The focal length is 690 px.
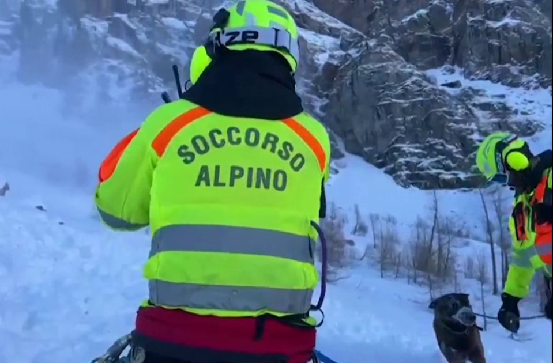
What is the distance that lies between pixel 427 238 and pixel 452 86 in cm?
1741

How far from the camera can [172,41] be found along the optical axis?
32938 mm

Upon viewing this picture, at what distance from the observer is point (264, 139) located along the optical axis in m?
1.89

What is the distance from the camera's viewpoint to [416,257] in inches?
534

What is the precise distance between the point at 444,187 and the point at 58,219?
2252 cm

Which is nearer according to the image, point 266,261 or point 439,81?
point 266,261

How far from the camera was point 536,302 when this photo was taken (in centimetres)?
1022

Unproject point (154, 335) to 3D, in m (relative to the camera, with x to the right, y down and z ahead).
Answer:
(-0.32, 0.40, 1.80)

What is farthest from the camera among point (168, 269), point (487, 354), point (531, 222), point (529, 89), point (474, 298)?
point (529, 89)

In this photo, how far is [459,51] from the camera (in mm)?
36000

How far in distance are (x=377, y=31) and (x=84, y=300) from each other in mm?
32278

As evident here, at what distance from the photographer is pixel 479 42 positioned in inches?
1411

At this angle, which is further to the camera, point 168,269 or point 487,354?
point 487,354

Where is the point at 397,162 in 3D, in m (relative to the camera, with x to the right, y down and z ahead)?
(5.47, -0.88, 31.45)

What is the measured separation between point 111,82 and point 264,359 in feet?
88.3

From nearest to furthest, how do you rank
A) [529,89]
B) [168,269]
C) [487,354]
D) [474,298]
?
1. [168,269]
2. [487,354]
3. [474,298]
4. [529,89]

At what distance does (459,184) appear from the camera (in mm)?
30500

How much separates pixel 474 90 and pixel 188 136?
34.0m

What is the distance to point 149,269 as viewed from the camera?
1.84 meters

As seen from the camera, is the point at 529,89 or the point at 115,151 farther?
the point at 529,89

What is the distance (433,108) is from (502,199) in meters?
9.83

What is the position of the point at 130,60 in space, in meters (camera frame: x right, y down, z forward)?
(-6.51, -5.39, 30.92)

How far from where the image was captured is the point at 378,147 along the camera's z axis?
3231 centimetres
